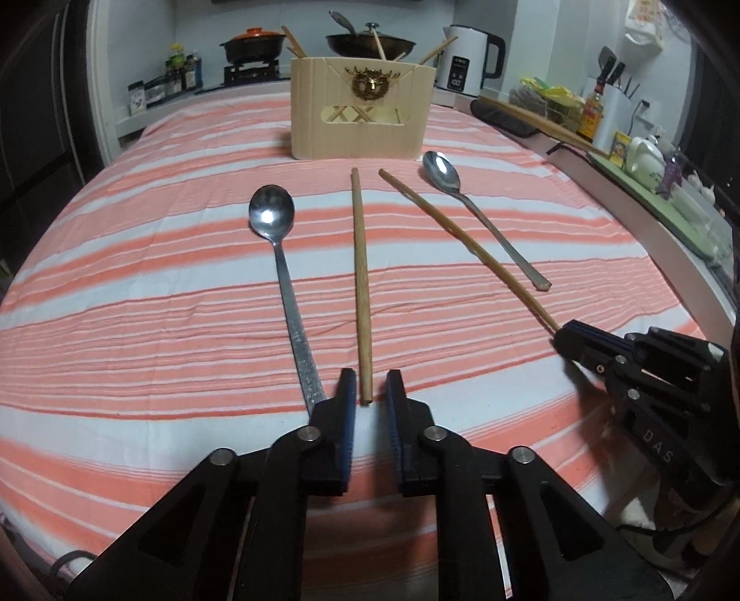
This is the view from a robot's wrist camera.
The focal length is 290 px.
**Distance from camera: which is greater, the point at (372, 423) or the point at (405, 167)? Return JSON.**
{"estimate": "point at (405, 167)"}

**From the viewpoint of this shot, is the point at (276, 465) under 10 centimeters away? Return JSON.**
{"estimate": true}

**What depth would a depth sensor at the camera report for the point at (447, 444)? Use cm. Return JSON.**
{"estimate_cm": 7.3}

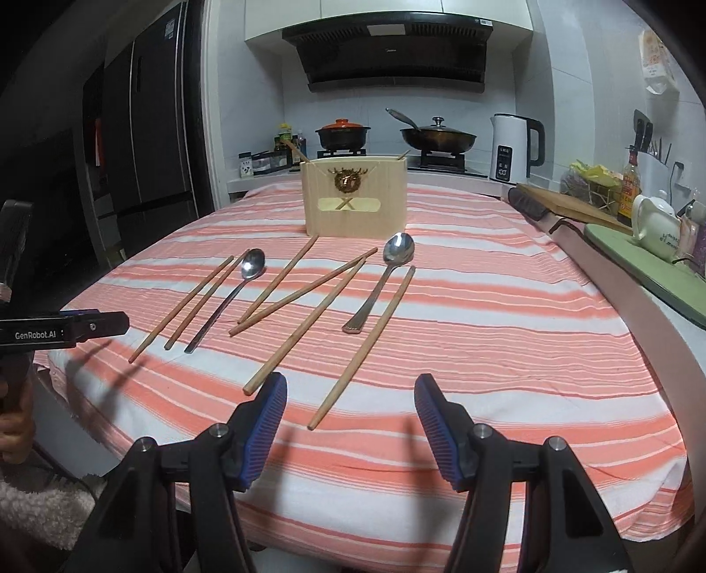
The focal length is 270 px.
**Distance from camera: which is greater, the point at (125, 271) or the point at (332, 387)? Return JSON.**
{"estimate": "point at (125, 271)"}

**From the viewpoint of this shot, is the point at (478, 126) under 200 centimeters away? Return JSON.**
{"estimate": true}

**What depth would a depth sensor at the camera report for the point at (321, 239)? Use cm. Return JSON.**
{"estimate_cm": 42.4}

